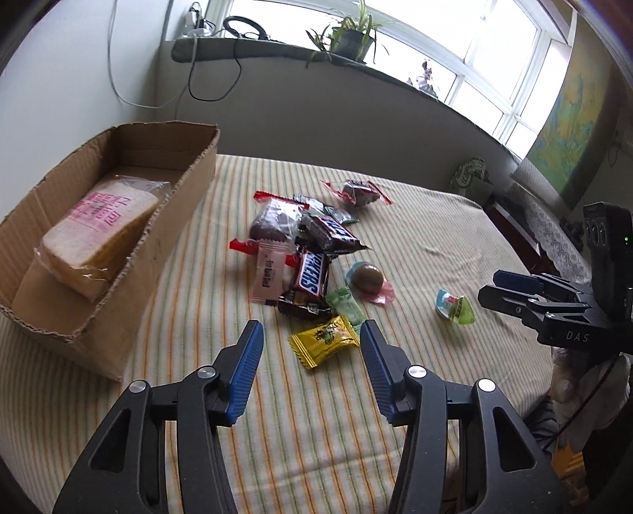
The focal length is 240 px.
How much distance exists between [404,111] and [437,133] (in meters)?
0.17

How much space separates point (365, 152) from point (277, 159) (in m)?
0.29

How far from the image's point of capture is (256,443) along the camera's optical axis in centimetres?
10.9

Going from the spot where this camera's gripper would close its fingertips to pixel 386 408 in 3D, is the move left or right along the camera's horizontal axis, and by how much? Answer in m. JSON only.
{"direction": "right", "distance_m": 0.024}

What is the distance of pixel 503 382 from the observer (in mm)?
176

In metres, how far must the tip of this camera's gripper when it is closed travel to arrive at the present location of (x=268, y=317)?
0.05

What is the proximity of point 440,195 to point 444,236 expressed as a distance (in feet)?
0.48

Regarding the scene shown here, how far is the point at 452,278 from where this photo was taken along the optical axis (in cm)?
26.3

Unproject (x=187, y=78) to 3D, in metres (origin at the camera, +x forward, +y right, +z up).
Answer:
(0.445, -0.333, 0.493)

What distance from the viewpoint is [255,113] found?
1.886ft

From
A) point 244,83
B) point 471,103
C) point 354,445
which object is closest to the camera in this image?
point 354,445

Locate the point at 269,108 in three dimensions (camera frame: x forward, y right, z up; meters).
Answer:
(0.575, -0.119, 0.431)

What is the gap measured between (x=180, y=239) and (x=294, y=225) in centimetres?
10.3

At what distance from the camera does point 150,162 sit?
0.799ft

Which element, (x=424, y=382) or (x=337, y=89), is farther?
(x=337, y=89)

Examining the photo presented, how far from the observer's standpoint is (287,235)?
0.19 meters

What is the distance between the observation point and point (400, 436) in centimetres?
12.9

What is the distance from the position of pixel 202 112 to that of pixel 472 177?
0.97m

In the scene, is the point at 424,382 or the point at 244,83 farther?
the point at 244,83

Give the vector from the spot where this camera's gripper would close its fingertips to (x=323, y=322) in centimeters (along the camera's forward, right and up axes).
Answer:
(4.6, 0.9, -0.9)

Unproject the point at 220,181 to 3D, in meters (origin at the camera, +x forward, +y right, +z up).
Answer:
(0.263, -0.108, 0.097)

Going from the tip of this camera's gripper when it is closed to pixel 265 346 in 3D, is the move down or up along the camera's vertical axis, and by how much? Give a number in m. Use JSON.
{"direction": "down", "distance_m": 0.021}

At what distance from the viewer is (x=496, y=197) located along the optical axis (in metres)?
0.91

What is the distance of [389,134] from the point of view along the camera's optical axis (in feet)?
2.27

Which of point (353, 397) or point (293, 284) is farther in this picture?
point (293, 284)

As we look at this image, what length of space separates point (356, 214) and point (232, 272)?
170mm

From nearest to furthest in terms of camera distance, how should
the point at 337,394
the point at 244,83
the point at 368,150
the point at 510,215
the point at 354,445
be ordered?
the point at 354,445 < the point at 337,394 < the point at 244,83 < the point at 368,150 < the point at 510,215
